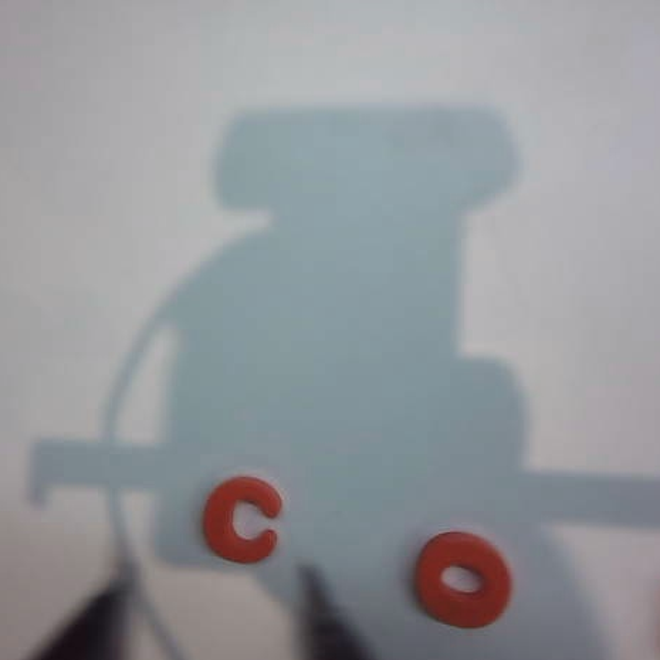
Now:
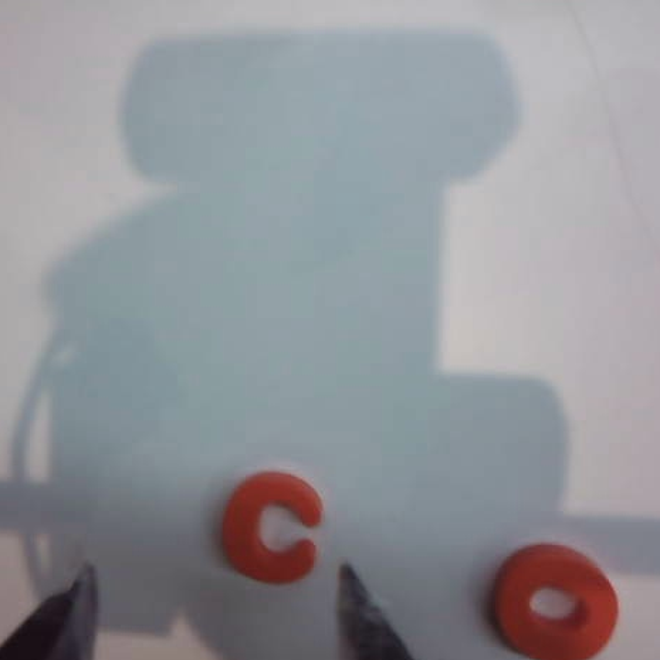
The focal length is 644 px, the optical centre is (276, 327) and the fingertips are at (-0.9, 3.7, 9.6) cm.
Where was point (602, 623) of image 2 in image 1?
[499, 595]
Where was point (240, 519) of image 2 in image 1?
[217, 513]
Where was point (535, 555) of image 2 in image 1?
[447, 542]
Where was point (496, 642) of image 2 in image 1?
[418, 610]
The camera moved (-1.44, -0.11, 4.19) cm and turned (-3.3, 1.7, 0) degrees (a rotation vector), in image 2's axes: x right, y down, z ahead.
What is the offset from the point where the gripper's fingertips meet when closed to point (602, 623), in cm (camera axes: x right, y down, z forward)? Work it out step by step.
In image 1: (499, 595)
Lens distortion: small
Corrected for the turn = (499, 595) rotated by (3.3, -1.7, 0) degrees = (473, 550)
Disparity in x = 473 - 602 = -129 px
Pixels from centre = 473 - 276 = 197 px
Depth = (focal length * move right - pixels from centre * move ahead) / disparity = (644 * (-1.44) - 197 * 4.19) / (-129) = (-927.36 - 825.43) / (-129) = -1752.79 / (-129) = 13.6 cm
Right of the camera = (x - centre x) * depth / focal length = (602 - 276) * 13.6 / 644 = 6.9 cm
Down from the camera = (y - centre y) * depth / focal length = (623 - 327) * 13.6 / 644 = 6.3 cm
From the fingertips = (right, down, depth) - fingertips = (6.9, 6.3, 13.6) - (-0.9, 3.7, 9.6) = (7.8, 2.6, 4.0) cm
Between the fingers? no
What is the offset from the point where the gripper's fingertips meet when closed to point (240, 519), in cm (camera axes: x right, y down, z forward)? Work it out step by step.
In image 1: (217, 513)
Lens distortion: small
Corrected for the turn = (217, 513) rotated by (3.3, -1.7, 0) degrees = (199, 474)
Disparity in y = 474 - 519 = -45 px
Pixels from centre = 474 - 327 = 147 px
Depth = (focal length * move down - pixels from centre * move ahead) / disparity = (644 * (-0.11) - 147 * 4.19) / (-45) = (-70.84 - 615.93) / (-45) = -686.77 / (-45) = 15.3 cm
Right of the camera = (x - centre x) * depth / focal length = (240 - 276) * 15.3 / 644 = -0.9 cm
Down from the camera = (y - centre y) * depth / focal length = (519 - 327) * 15.3 / 644 = 4.6 cm
From the fingertips = (right, down, depth) - fingertips = (-0.9, 4.6, 15.3) - (-0.9, 3.7, 9.6) = (0.0, 0.9, 5.7) cm
Between the fingers? no
